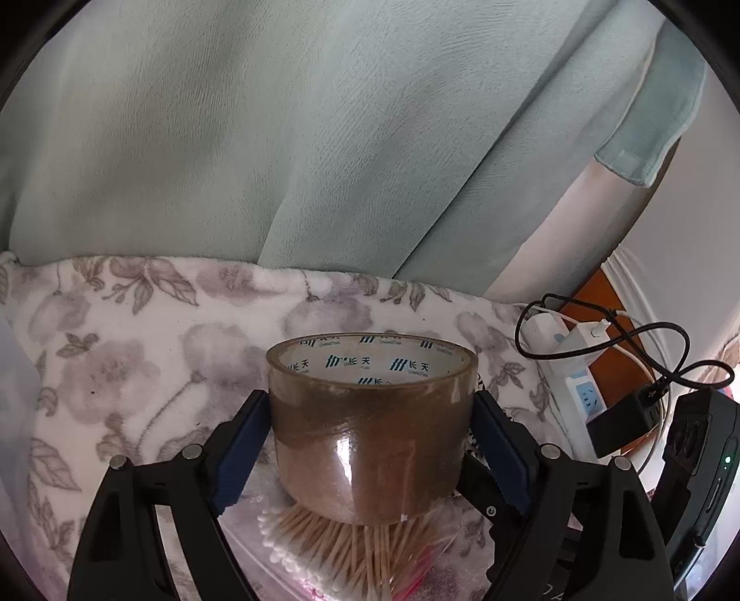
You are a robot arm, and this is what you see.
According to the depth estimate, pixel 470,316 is 258 millimetres from the camera.
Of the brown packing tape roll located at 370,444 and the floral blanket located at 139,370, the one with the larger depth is the floral blanket.
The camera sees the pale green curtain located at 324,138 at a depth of 116 millimetres.
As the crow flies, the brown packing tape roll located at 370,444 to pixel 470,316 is 210 millimetres.
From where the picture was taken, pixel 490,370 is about 220 millimetres away.
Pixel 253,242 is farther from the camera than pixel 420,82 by 80 millimetres.
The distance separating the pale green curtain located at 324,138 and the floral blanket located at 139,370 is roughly 160 millimetres.
